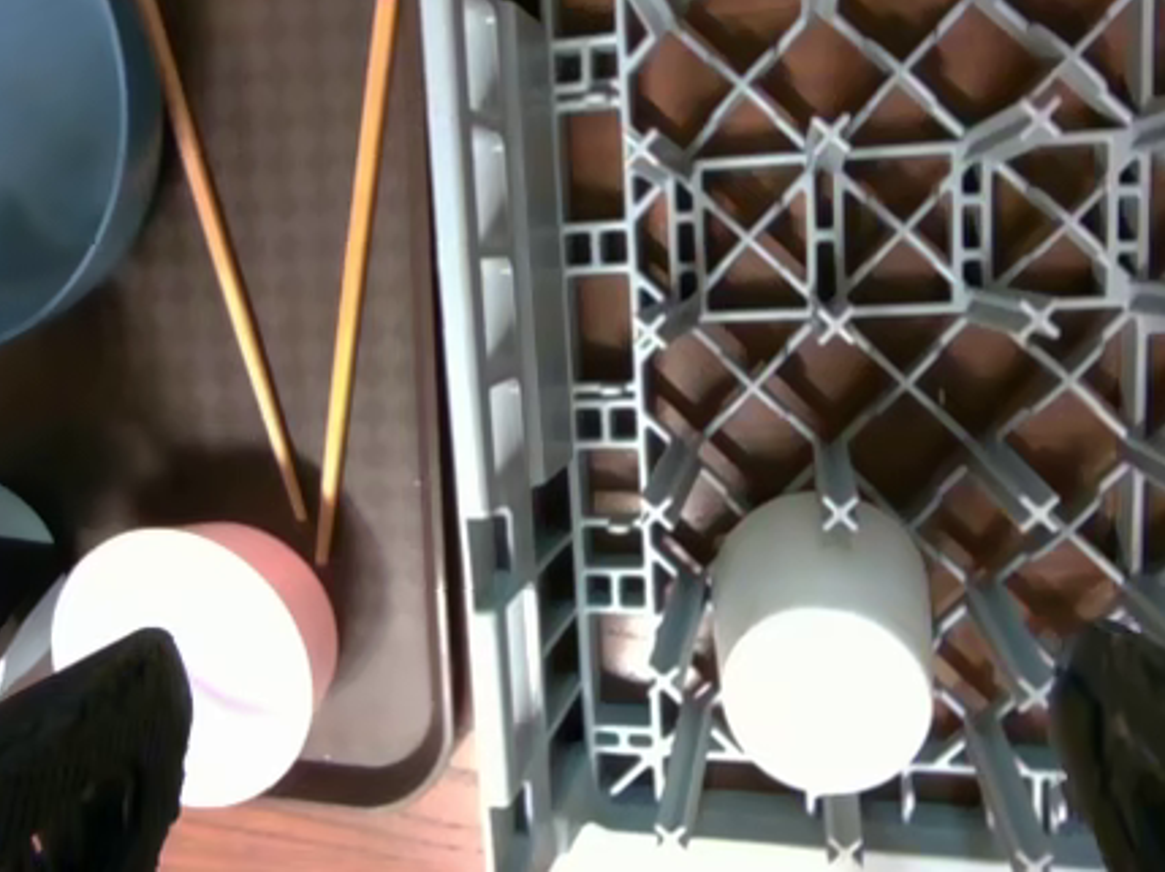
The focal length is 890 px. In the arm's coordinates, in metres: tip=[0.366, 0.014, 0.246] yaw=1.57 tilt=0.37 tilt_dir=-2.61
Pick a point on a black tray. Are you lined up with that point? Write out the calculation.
Black tray: pixel (101, 414)
Spot straight below the gripper: (738, 401)
Gap right in the picture ~ -0.292 m
Gap up in the picture ~ -0.015 m
Picture right, in the arm's axes = (cos(yaw), sin(yaw)) = (cos(1.57), sin(1.57)) = (0.001, 1.000)
Picture up, in the arm's axes = (-sin(yaw), cos(yaw)) = (-1.000, 0.001)
Move = gap right * picture right + gap up * picture up = -0.292 * (0.001, 1.000) + (-0.015) * (-1.000, 0.001) = (0.015, -0.292) m
New position = tip + move = (0.366, 0.014) + (0.015, -0.292) = (0.381, -0.278) m
Length of the move = sqrt(0.015**2 + (-0.292)**2) = 0.292 m
Lined up (within 0.02 m)? 0.292 >= 0.02, so no
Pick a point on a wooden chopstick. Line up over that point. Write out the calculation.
Wooden chopstick: pixel (186, 129)
Spot straight below the gripper: (738, 401)
Gap right in the picture ~ -0.234 m
Gap up in the picture ~ 0.110 m
Picture right, in the arm's axes = (cos(yaw), sin(yaw)) = (cos(1.57), sin(1.57)) = (0.001, 1.000)
Picture up, in the arm's axes = (-sin(yaw), cos(yaw)) = (-1.000, 0.001)
Move = gap right * picture right + gap up * picture up = -0.234 * (0.001, 1.000) + 0.110 * (-1.000, 0.001) = (-0.110, -0.234) m
New position = tip + move = (0.366, 0.014) + (-0.110, -0.234) = (0.256, -0.220) m
Length of the move = sqrt((-0.110)**2 + (-0.234)**2) = 0.259 m
Lined up before moving (within 0.02 m)? 0.259 >= 0.02, so no
